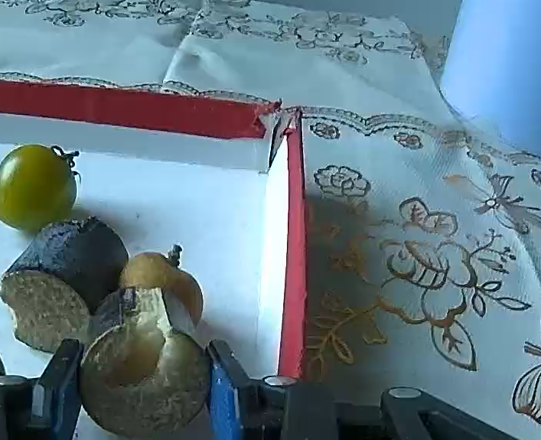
Q1. How far does the camera sit from the spot at [391, 81]? A rough figure will do.
A1. Approx. 0.42 meters.

Q2. The spot at [238, 259] is how far from the spot at [39, 367]? A rough figure will do.
A2. Approx. 0.09 meters.

Q3. camera to the spot at [292, 50] distance pls
A rough figure will do.
A3. Approx. 0.44 meters.

Q4. The spot at [407, 11] or the spot at [39, 367]: which one is farther away from the camera?
A4. The spot at [407, 11].

Q5. Which of these two is further from the camera: the spot at [356, 43], the spot at [238, 259]?
A5. The spot at [356, 43].

Q6. How far off is the spot at [106, 282] from whoever took this picture? A rough figure will do.
A6. Approx. 0.17 meters.

Q7. Tell me how far it is between the spot at [292, 50] and the spot at [391, 81]. A rough figure will do.
A7. Approx. 0.08 meters.

